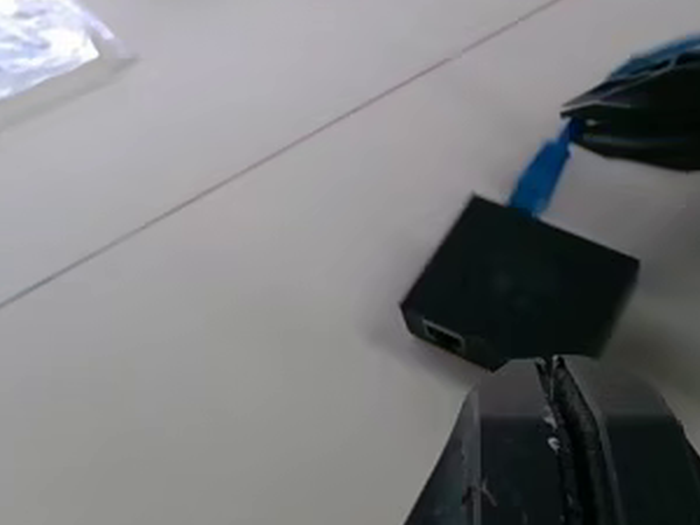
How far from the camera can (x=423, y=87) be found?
1.085 feet

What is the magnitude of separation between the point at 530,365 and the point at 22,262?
0.774 ft

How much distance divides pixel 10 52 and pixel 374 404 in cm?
19.6

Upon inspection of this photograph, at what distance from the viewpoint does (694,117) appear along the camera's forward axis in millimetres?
240

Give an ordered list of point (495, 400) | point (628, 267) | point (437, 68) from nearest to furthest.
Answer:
point (495, 400), point (628, 267), point (437, 68)

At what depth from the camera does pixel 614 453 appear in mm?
68

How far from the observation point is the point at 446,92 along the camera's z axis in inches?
12.89

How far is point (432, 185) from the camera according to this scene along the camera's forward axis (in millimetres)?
295

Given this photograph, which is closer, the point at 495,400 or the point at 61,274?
the point at 495,400

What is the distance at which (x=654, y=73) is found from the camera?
245 millimetres

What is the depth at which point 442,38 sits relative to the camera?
0.350 m

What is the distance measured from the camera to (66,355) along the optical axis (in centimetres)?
26.2

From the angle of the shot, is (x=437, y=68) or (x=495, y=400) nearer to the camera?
(x=495, y=400)

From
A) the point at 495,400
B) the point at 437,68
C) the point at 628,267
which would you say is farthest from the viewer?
the point at 437,68

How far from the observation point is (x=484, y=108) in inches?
12.57

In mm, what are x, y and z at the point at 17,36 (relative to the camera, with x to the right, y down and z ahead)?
(-117, -80, 349)

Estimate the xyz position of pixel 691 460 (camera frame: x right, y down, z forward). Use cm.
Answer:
(2.6, 1.5, 6.7)

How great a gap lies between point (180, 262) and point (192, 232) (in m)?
0.013

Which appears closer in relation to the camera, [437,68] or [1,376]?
[1,376]

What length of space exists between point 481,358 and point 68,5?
23.1 cm

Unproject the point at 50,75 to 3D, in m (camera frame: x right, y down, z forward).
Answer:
(-0.104, -0.065, 0.341)

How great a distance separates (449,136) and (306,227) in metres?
0.061

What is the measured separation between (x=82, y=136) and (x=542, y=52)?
0.544 feet
